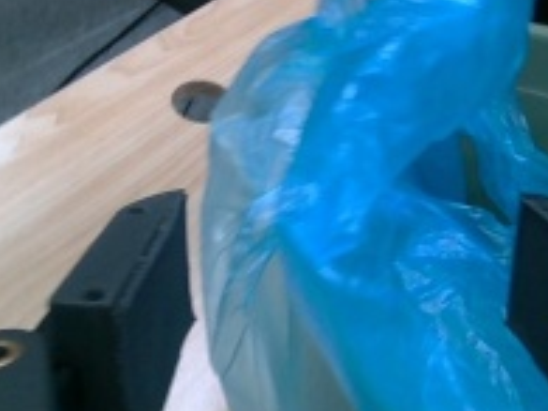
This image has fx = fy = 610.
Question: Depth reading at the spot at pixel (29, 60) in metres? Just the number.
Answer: 1.447

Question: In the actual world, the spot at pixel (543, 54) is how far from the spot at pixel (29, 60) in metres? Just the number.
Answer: 1.388

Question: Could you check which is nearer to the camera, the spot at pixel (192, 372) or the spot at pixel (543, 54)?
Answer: spot at pixel (543, 54)

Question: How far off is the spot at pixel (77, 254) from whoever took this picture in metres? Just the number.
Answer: 0.394

